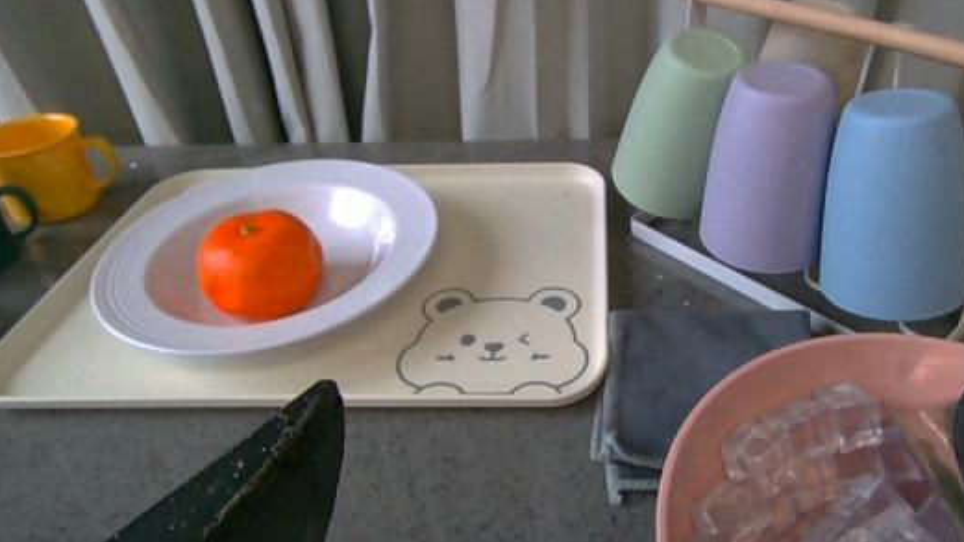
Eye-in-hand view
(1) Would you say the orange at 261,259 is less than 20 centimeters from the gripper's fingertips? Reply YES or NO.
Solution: NO
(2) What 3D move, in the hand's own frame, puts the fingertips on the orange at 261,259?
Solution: left 20.5 centimeters / down 16.1 centimeters / forward 29.9 centimeters
